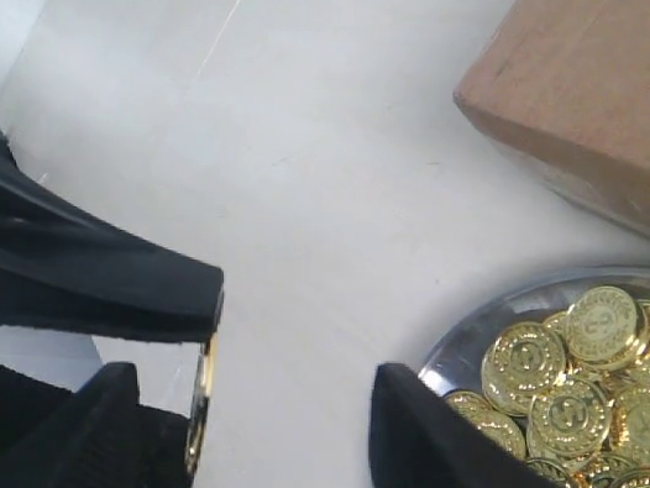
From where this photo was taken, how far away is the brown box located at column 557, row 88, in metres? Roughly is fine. Looks like 0.22 m.
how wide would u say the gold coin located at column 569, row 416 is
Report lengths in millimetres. Around 32 mm across.
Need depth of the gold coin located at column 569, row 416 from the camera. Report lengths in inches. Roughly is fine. Its depth is about 10 in.
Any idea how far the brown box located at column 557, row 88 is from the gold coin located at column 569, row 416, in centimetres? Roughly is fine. 14 cm
